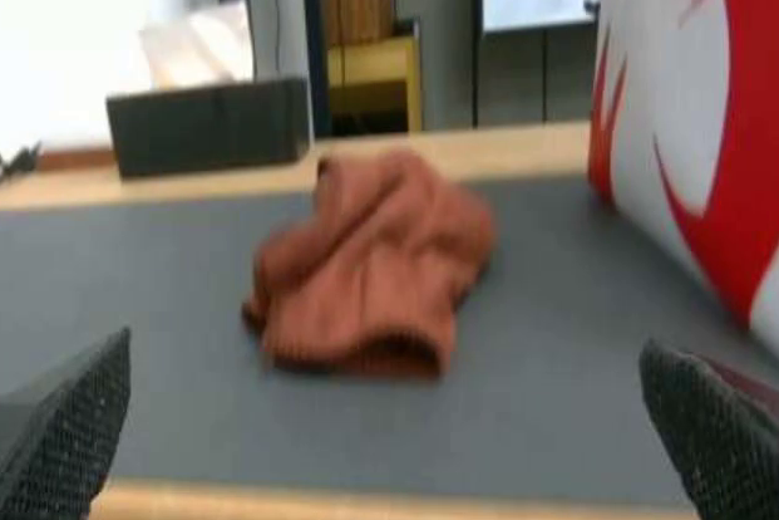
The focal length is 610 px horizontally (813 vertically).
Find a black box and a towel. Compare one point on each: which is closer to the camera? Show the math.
Black box: at (231, 124), depth ≈ 72.0 cm
Towel: at (360, 285), depth ≈ 28.7 cm
Comparison: 28.7 < 72.0
Answer: towel
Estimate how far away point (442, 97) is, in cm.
261.8
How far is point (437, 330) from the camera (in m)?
0.26
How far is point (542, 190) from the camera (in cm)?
50.8
